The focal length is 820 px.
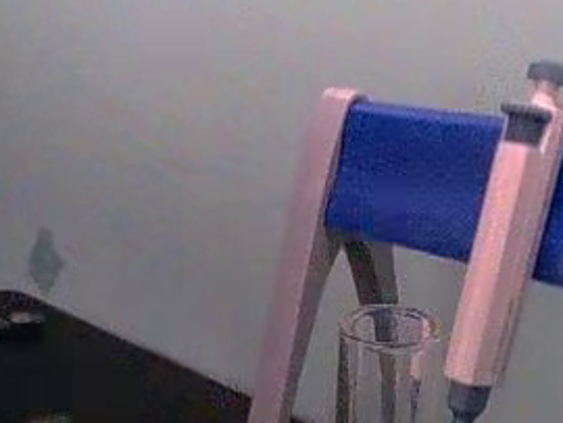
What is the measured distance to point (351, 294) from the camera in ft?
1.98

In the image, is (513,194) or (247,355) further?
(247,355)

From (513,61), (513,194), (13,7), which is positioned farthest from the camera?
(13,7)

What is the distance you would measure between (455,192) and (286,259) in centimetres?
10.3

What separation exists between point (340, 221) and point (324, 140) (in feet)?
0.14

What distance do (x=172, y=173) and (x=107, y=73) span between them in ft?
0.39

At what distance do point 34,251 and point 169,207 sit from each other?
0.830 ft

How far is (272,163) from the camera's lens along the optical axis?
63.7cm

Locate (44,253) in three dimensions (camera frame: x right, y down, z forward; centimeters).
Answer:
(-25.4, 4.6, 90.4)

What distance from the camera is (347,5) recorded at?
560mm

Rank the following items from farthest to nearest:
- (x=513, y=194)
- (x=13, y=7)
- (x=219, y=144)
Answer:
(x=13, y=7) → (x=219, y=144) → (x=513, y=194)

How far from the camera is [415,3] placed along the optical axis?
1.711 feet

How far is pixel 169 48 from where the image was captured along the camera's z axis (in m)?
0.70

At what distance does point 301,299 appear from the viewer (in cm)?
43.1

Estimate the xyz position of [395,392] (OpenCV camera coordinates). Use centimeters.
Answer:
(1.8, 2.8, 12.7)

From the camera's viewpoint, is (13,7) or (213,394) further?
(13,7)

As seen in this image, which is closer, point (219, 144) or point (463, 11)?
point (463, 11)

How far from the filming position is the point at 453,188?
38.1 cm

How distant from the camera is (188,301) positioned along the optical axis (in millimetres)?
742

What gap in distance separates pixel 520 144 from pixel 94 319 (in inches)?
24.41

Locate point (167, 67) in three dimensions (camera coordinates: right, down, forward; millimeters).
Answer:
(-95, -121, 706)

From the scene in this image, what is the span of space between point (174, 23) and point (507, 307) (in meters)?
0.44

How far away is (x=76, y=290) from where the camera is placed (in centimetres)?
87.4
